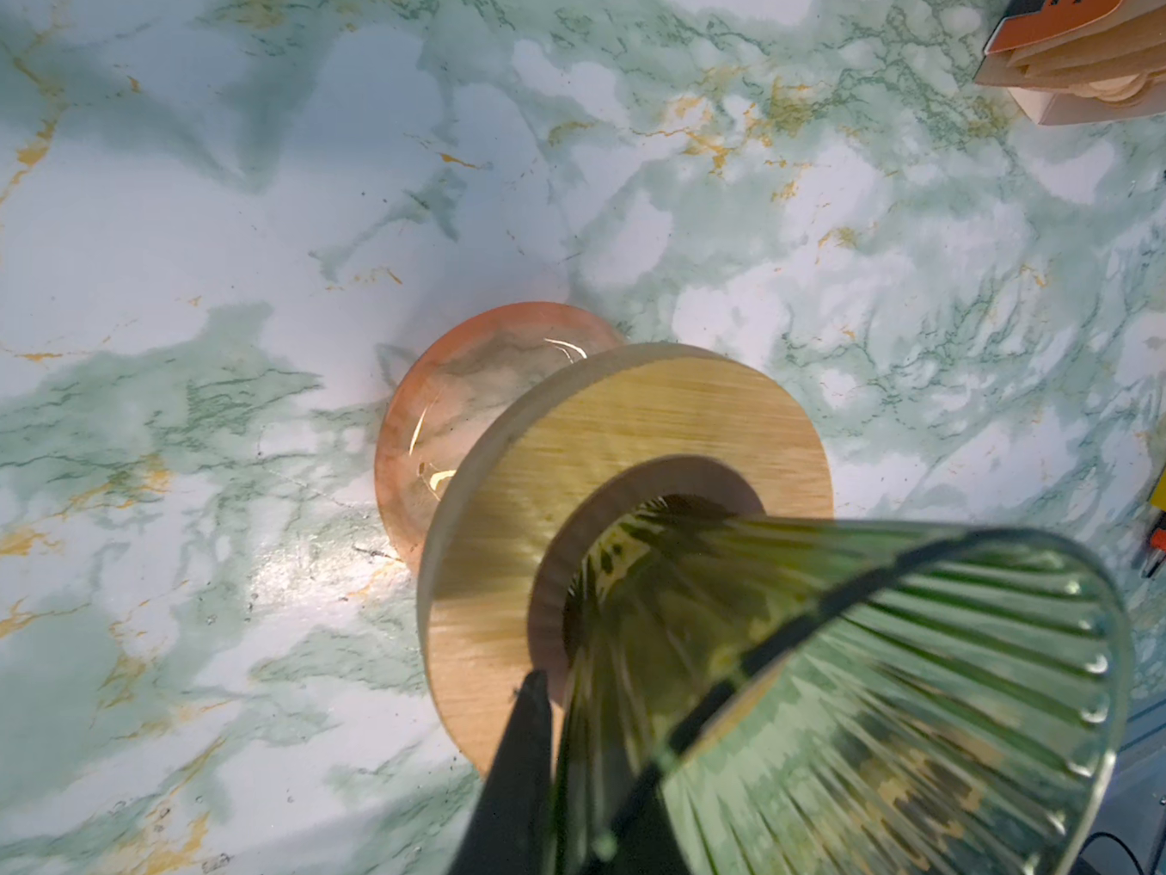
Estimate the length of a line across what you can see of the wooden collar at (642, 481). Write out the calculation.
Physical size ≈ 8.6 cm
Edges: (421, 647), (775, 382)
Apparent size = √((775 − 421)² + (647 − 382)²) = 442 px
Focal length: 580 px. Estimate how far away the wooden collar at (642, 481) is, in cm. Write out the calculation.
Depth = focal length × physical size / apparent size = 580 × 8.6 / 442 = 11.3 cm
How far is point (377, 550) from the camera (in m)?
0.206
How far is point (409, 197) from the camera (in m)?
0.182
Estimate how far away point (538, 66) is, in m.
0.187
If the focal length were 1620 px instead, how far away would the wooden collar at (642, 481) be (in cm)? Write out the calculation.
Depth = focal length × physical size / apparent size = 1620 × 8.6 / 442 = 31.5 cm
